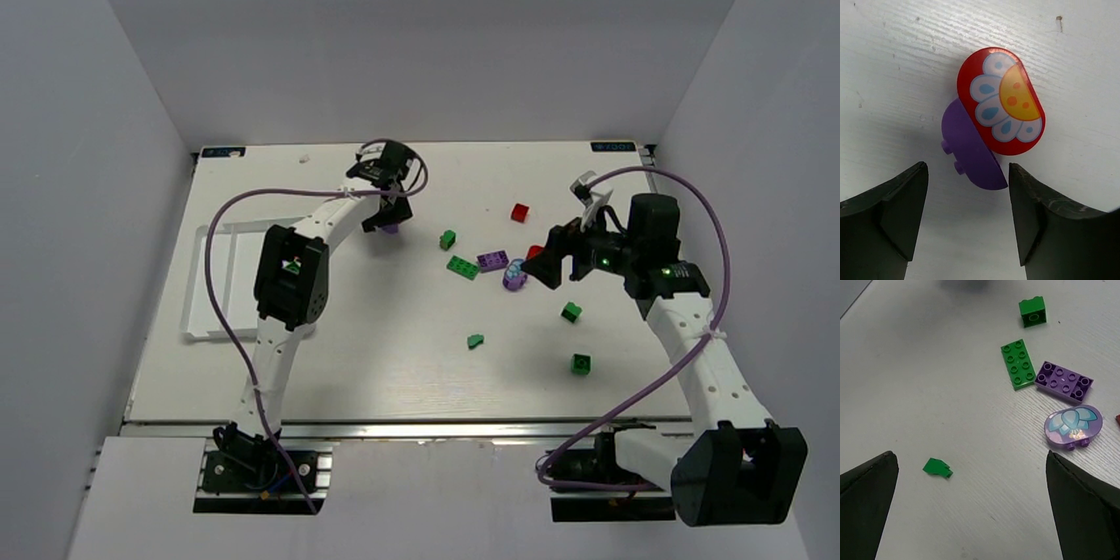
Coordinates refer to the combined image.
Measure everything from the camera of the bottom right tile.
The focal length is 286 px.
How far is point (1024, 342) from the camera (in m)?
0.378
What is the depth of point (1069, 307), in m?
0.382
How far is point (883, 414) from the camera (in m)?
0.418
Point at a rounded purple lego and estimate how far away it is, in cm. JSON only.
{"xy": [1073, 425], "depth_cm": 31.4}
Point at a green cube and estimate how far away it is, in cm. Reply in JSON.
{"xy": [1032, 311], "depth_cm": 36.1}
